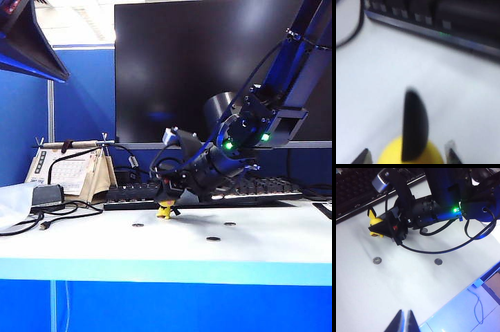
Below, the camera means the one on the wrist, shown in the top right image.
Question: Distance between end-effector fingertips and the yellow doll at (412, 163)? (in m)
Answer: 0.015 m

